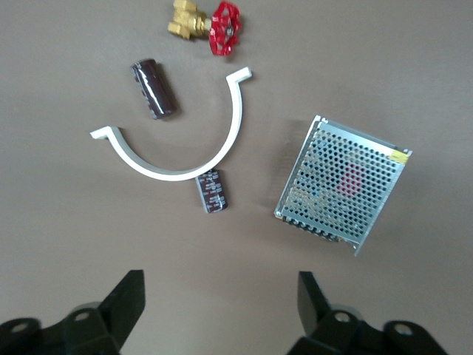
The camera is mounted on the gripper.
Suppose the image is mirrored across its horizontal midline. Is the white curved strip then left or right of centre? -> left
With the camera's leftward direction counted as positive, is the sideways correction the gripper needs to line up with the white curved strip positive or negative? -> positive
